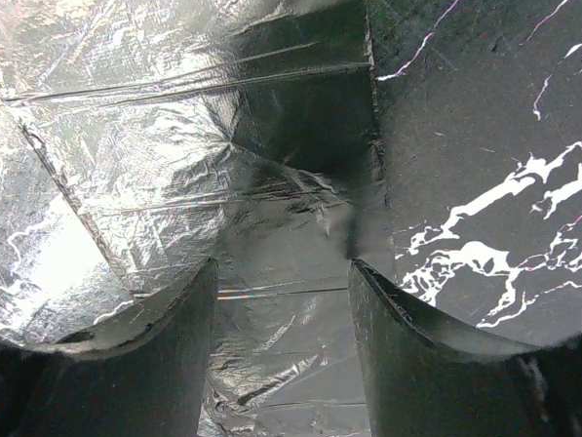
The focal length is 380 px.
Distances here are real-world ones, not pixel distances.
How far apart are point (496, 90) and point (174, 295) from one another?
0.113m

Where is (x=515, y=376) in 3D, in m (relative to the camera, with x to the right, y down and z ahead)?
(0.027, 0.019, 0.046)

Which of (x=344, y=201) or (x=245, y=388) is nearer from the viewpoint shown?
(x=344, y=201)

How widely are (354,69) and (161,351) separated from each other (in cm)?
9.3

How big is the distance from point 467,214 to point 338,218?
48 millimetres

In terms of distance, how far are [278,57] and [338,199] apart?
54 mm

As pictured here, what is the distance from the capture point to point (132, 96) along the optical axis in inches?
4.83

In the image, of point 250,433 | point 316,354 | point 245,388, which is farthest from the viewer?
point 250,433

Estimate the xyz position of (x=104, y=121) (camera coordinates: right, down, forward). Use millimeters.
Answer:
(-63, -33, 128)

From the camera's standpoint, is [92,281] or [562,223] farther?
[92,281]

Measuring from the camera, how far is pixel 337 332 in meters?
0.184

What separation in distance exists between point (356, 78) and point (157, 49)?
0.061 meters

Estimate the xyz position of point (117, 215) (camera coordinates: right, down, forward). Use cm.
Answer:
(-6.8, -0.1, 15.0)

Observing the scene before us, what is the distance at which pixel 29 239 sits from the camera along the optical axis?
159 millimetres

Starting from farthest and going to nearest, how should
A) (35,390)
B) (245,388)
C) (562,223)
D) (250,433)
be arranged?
1. (250,433)
2. (245,388)
3. (562,223)
4. (35,390)

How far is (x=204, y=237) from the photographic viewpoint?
0.505 feet

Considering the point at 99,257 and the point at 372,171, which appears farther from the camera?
the point at 99,257

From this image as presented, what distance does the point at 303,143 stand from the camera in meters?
0.129

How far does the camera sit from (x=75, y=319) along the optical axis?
18.7 centimetres

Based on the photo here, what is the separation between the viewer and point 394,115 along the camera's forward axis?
12.2cm

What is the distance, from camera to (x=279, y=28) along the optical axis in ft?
0.359

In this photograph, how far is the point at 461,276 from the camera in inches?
6.28

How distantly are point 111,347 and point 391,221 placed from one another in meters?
0.108
